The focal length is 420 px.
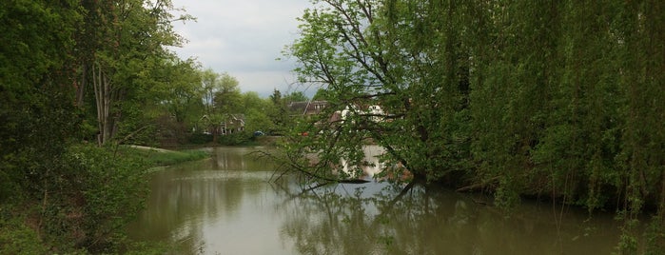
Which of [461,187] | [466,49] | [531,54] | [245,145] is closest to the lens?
[531,54]

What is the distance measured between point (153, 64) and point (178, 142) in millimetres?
25781

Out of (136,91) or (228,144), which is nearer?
(136,91)

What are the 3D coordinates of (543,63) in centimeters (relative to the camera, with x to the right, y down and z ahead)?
(163, -50, 322)

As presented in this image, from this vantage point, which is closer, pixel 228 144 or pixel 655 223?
pixel 655 223

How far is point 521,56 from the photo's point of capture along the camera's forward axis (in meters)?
3.33

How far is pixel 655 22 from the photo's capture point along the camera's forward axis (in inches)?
105

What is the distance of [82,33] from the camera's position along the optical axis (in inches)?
444

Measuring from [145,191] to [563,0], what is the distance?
880cm

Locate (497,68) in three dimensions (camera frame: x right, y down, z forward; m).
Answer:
(1.42, -0.51, 3.61)

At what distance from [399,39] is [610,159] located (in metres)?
5.52

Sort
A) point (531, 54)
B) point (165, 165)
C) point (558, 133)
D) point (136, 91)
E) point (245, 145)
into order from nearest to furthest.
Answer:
point (531, 54) < point (558, 133) < point (136, 91) < point (165, 165) < point (245, 145)

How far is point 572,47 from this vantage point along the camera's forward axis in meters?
3.05

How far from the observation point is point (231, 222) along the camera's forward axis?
1146 cm

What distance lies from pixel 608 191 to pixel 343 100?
767cm

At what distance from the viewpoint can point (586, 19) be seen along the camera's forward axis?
287 cm

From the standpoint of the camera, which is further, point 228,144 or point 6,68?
point 228,144

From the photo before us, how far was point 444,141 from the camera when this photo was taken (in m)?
11.9

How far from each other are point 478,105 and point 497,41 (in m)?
0.64

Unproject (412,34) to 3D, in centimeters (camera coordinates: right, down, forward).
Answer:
(87, -101, 455)

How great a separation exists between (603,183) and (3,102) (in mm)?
12014

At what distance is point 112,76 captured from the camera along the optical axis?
65.2ft

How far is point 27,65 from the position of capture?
9.28 metres
